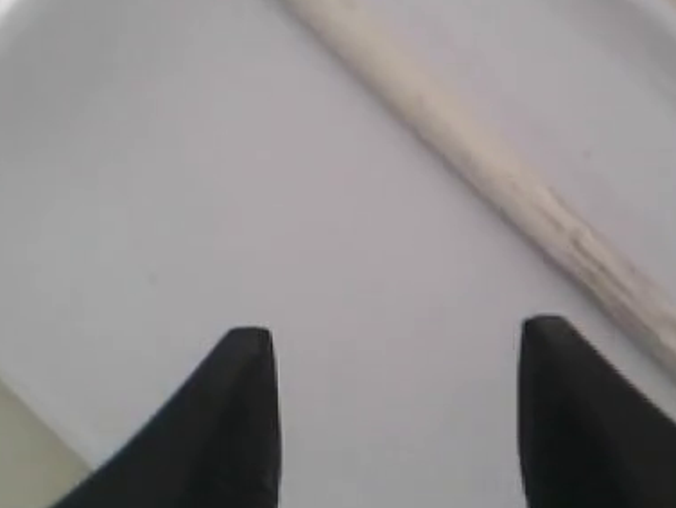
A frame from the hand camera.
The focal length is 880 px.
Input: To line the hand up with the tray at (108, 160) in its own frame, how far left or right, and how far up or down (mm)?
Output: Left: 79 millimetres / down: 20 millimetres.
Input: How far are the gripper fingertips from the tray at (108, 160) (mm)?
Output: 158 millimetres.
